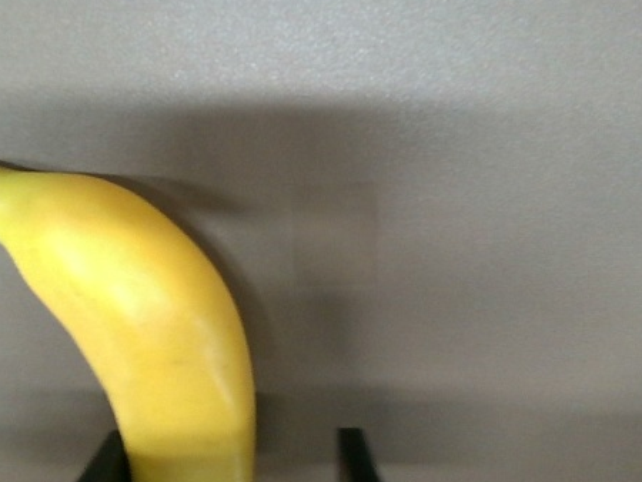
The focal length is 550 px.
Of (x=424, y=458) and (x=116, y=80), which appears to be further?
(x=424, y=458)

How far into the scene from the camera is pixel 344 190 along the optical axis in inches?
5.86

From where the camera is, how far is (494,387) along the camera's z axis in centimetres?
16.7

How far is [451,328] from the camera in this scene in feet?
0.53

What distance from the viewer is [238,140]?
0.14 metres

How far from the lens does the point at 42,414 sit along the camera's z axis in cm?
16.2

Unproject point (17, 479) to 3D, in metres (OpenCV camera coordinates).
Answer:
(-0.097, 0.077, 0.168)

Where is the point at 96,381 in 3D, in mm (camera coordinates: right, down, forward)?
(-68, 43, 161)

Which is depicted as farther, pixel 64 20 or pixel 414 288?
pixel 414 288

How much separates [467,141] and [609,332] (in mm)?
71

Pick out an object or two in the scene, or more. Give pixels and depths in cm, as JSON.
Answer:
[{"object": "banana", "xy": [154, 355], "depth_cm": 12.7}]

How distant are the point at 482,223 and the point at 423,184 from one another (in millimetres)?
20

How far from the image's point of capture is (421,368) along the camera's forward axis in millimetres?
164

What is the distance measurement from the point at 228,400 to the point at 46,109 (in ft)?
0.29

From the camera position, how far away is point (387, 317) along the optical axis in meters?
0.16

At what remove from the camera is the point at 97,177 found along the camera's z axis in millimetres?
144

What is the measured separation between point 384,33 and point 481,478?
13.5cm
